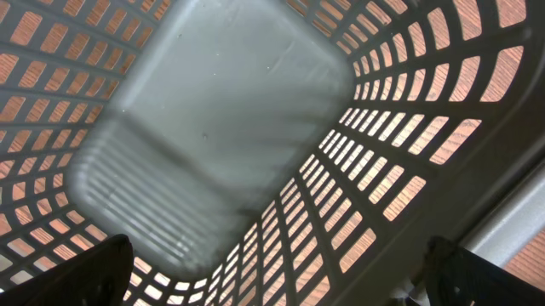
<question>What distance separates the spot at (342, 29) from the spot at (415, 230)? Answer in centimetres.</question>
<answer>About 22.1 cm</answer>
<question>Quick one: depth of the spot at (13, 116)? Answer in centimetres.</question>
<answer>About 24.2 cm</answer>
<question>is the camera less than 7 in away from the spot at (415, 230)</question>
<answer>Yes</answer>
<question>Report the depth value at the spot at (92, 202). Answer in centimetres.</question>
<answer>About 36.3 cm</answer>
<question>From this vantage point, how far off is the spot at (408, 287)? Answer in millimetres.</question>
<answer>About 105 mm</answer>
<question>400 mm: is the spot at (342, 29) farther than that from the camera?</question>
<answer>No</answer>
